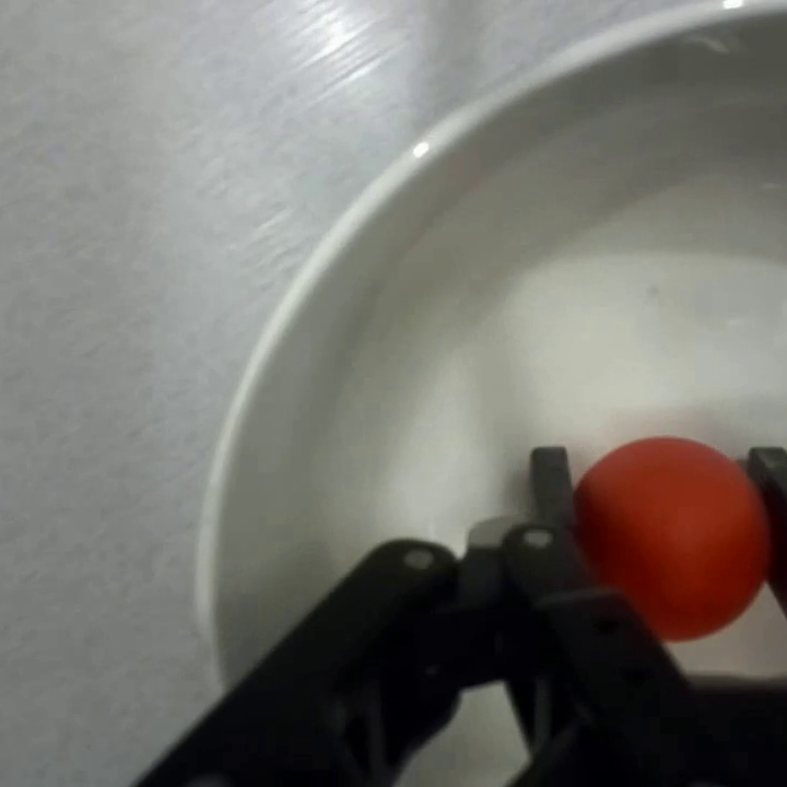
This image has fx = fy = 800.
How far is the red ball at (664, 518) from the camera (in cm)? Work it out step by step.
True size ≈ 3.8 cm
Endpoints: (602, 459), (751, 600)
Size in the image = sqrt((751 - 602)^2 + (600 - 459)^2) = 205 px
Depth = focal length * true size / size in the image = 800 * 3.8 / 205 = 14.8 cm
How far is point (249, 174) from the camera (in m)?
0.18
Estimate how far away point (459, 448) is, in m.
0.17
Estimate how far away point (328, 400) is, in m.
0.13
